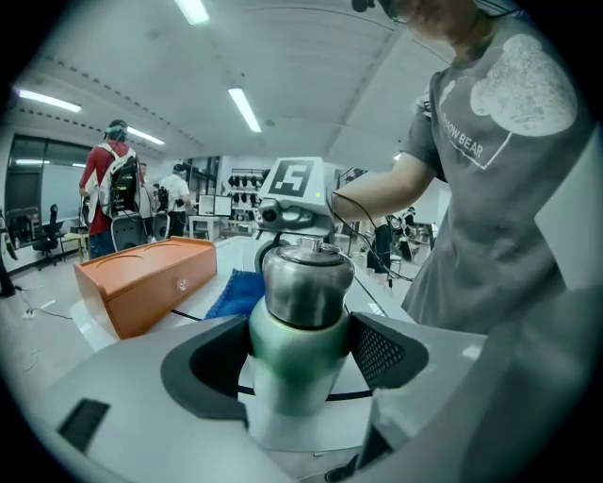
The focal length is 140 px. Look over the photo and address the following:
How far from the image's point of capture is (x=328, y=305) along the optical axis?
6.5 centimetres

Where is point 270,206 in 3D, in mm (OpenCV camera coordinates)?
(-34, -43, 162)

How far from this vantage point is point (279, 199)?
16.5cm

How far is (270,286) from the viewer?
6.9cm

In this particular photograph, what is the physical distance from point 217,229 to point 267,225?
3.44 meters

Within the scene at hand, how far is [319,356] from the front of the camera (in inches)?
2.52

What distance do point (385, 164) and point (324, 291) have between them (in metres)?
4.84

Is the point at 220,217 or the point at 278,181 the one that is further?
the point at 220,217

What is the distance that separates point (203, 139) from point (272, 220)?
4.80 metres

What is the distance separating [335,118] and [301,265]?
130.12 inches

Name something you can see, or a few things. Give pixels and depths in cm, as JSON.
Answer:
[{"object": "drink container", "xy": [296, 324], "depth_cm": 6.6}]

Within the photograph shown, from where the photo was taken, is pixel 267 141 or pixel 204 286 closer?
pixel 204 286

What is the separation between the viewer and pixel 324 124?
2.45m

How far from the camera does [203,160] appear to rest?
13.012 ft

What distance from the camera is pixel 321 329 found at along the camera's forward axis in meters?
0.07

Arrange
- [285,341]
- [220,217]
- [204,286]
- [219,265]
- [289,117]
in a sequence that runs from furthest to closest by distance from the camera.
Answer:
[220,217] > [289,117] > [219,265] > [204,286] > [285,341]

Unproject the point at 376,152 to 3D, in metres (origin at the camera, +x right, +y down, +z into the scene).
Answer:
(1.936, -2.315, 3.013)

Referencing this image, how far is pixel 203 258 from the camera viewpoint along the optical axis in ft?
0.87
